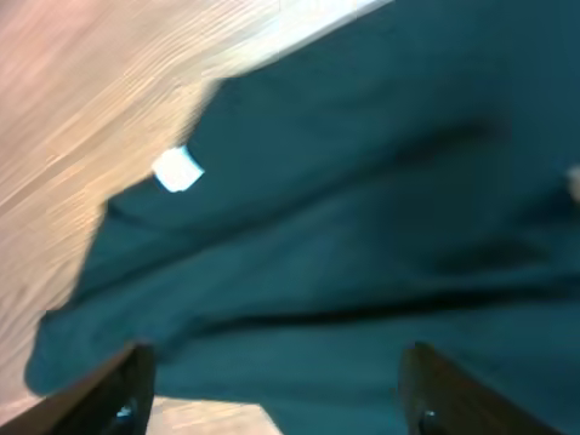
The dark fabric at column 401, row 218 lies to the gripper's right.
Along the tool axis, the dark fabric at column 401, row 218 sits beyond the tool tip by 0.218 metres.
